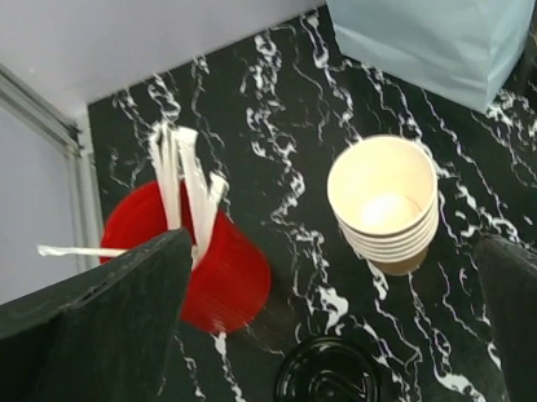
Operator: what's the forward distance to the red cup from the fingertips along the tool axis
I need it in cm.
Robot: 14.2
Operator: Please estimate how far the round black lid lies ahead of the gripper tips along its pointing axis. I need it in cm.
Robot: 5.8
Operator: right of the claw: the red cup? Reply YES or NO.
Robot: NO
